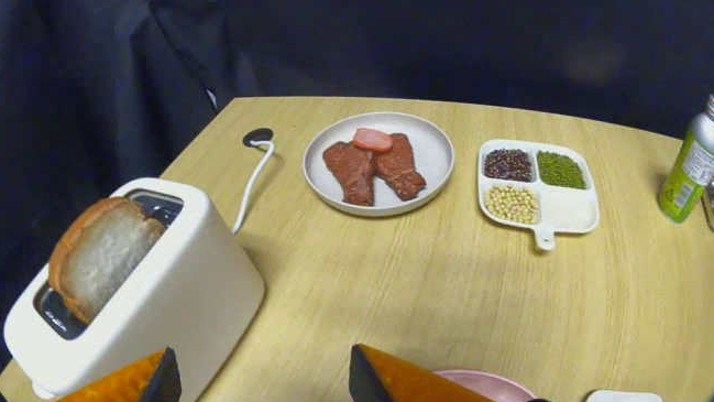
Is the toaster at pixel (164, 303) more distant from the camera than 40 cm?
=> nope
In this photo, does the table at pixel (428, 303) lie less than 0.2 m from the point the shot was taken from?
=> nope
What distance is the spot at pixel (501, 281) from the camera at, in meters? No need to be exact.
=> 0.35
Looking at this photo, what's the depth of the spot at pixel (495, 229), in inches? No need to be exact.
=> 16
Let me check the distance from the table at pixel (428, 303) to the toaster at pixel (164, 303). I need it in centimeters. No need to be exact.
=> 24
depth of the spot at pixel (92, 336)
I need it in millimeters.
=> 156
